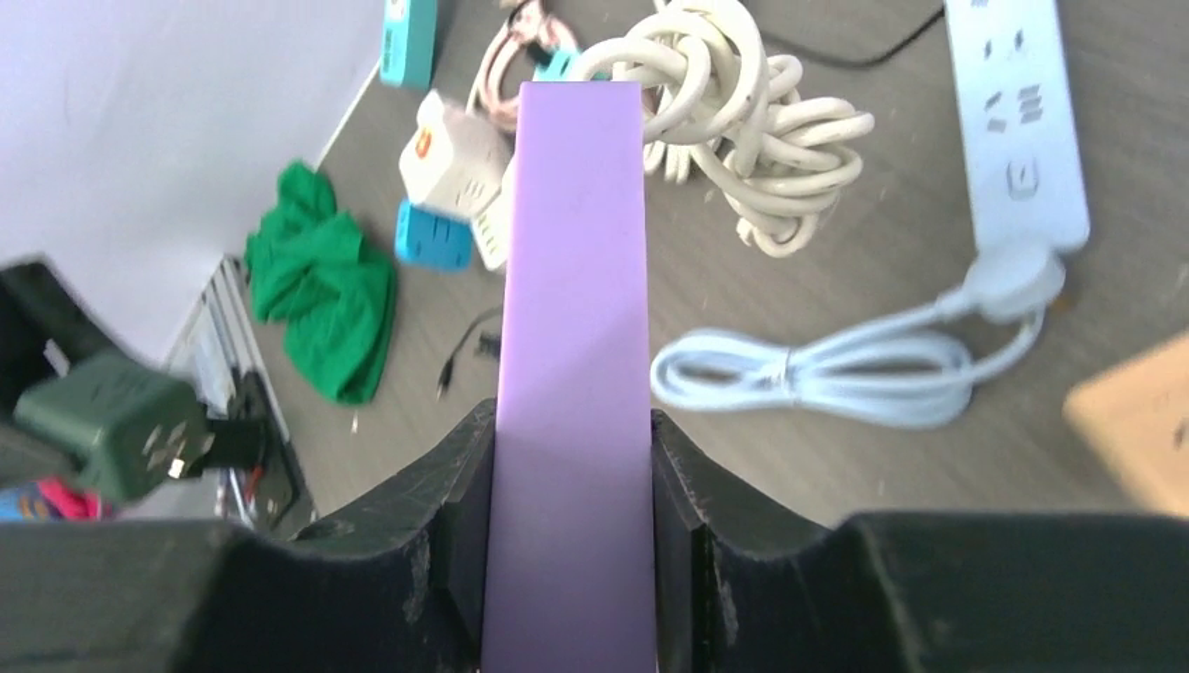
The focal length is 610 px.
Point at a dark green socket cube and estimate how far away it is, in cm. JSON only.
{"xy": [117, 412], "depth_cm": 30.6}
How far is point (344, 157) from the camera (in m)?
0.717
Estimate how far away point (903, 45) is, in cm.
35.8
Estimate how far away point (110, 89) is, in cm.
65.3
